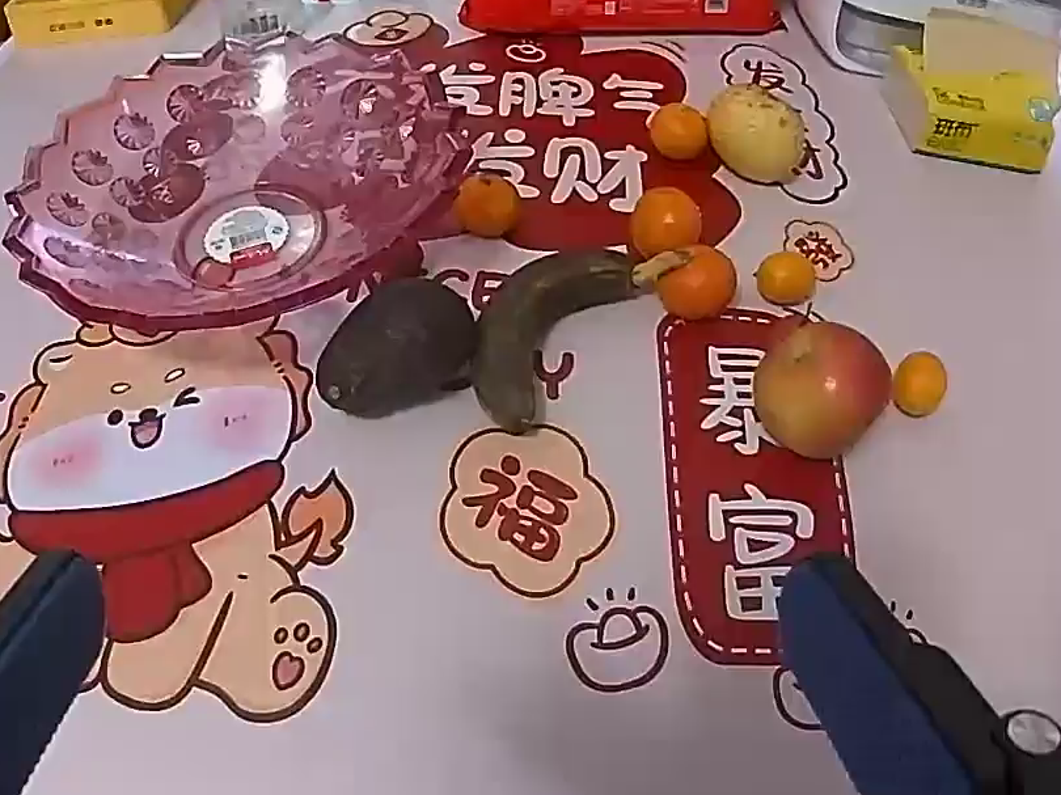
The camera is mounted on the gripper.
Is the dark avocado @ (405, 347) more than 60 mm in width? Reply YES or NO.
YES

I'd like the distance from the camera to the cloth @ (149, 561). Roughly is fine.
Approximately 353 mm

